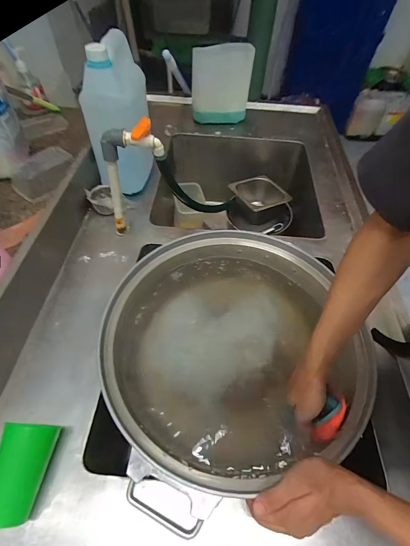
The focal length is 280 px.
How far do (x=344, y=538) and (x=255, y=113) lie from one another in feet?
3.785

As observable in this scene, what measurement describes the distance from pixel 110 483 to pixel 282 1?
200.2cm

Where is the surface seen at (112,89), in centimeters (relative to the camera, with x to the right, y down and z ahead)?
(-18.3, -36.6, 56.5)

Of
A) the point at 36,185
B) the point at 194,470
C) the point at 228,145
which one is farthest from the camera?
the point at 228,145

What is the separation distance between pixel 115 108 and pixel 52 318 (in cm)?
44.5

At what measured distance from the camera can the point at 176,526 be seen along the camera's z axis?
384 mm

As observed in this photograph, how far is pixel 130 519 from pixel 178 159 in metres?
0.974

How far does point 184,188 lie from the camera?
38.29 inches

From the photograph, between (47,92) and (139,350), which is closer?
(139,350)

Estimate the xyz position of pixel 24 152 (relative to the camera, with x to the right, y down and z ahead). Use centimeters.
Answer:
(-46.6, -31.2, 73.3)

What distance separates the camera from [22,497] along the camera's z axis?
0.363 metres

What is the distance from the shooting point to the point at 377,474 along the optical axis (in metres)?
0.434

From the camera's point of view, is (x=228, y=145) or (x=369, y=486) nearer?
(x=369, y=486)

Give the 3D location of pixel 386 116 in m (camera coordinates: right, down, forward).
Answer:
(1.464, -1.260, 2.292)

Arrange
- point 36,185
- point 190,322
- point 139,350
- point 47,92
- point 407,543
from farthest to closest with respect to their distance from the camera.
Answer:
point 47,92 > point 36,185 > point 190,322 > point 139,350 > point 407,543

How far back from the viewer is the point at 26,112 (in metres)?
1.009

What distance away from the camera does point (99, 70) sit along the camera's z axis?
0.548 m

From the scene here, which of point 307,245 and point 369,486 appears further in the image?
point 307,245

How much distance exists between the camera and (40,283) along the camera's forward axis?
666mm

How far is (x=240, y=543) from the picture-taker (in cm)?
37.9

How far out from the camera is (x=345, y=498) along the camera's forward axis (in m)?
0.328

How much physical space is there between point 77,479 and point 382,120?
2939 millimetres

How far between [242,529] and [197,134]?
1023mm
